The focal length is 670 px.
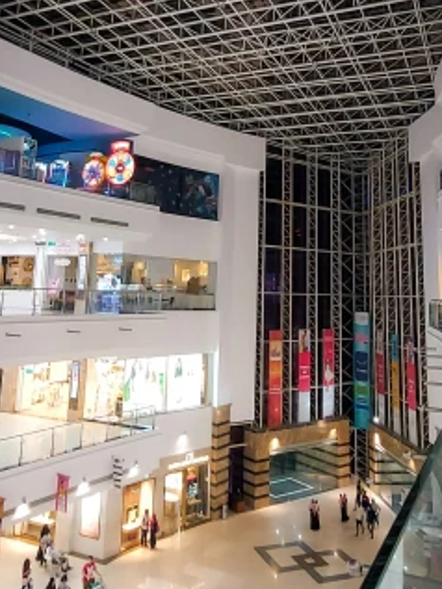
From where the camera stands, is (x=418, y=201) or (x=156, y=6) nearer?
(x=156, y=6)

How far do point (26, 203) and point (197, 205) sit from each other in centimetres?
955

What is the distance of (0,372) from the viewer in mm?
24101

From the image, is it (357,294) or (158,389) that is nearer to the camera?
(158,389)

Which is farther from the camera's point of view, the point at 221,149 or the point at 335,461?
the point at 335,461

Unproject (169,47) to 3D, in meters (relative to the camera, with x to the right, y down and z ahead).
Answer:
(-1.70, -8.21, 21.21)

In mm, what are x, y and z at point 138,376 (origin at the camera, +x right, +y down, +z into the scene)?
(-2979, 2750, 25180)

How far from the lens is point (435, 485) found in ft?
8.12

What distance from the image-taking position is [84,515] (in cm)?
2237

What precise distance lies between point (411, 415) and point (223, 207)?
1154 cm

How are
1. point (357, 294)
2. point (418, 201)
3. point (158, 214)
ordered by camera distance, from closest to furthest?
point (158, 214)
point (418, 201)
point (357, 294)

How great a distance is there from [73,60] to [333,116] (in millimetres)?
11700

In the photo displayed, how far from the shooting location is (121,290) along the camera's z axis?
70.1 feet

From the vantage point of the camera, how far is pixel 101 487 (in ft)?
66.1

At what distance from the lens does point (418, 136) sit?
1025 inches

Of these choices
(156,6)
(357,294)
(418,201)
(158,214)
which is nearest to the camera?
(156,6)

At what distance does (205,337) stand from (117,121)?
8761mm

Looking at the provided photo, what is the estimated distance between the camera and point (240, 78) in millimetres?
24092

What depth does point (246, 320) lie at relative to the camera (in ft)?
90.6

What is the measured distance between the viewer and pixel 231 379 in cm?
2686

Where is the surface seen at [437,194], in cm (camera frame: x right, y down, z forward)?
(837, -397, 2571)

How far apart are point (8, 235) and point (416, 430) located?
17504 mm

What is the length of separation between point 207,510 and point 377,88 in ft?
55.4
